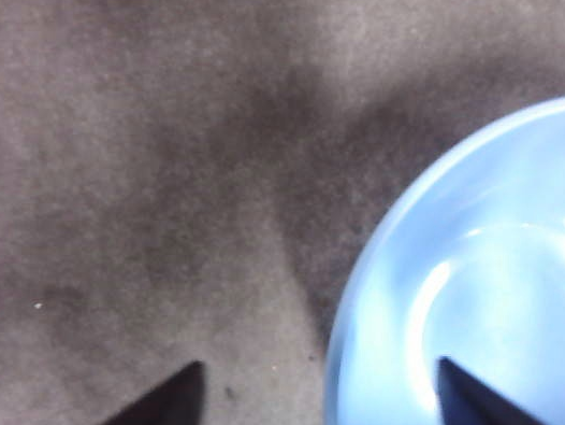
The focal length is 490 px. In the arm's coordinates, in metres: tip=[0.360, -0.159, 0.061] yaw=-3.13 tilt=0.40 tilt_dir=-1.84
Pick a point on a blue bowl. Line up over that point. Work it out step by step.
Blue bowl: pixel (510, 265)
Where the gripper would land: (325, 373)
Gap right in the image ≈ 0.063 m
Gap up in the image ≈ 0.027 m
Image right, in the arm's axes = (cos(yaw), sin(yaw)) = (cos(-3.13), sin(-3.13)) = (-1.000, -0.012)
Image up, in the arm's axes = (-sin(yaw), cos(yaw)) = (0.012, -1.000)
Move = gap right × image right + gap up × image up = 0.063 × (-1.000, -0.012) + 0.027 × (0.012, -1.000) = (-0.063, -0.028) m
Goal = tip + move = (0.360, -0.159) + (-0.063, -0.028) = (0.297, -0.187) m
Length of the move = √((-0.063)² + (-0.028)²) = 0.069 m
Already lined up (within 0.02 m)? 0.069 ≥ 0.02, so no
